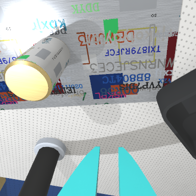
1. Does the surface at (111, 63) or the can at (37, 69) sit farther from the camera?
The surface at (111, 63).
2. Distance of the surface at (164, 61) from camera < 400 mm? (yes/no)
Yes.
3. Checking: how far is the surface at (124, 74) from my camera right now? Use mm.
348 mm.
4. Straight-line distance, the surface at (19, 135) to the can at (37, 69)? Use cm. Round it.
34 cm.
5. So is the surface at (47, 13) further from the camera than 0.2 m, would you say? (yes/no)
Yes.
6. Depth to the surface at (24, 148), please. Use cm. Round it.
53 cm.
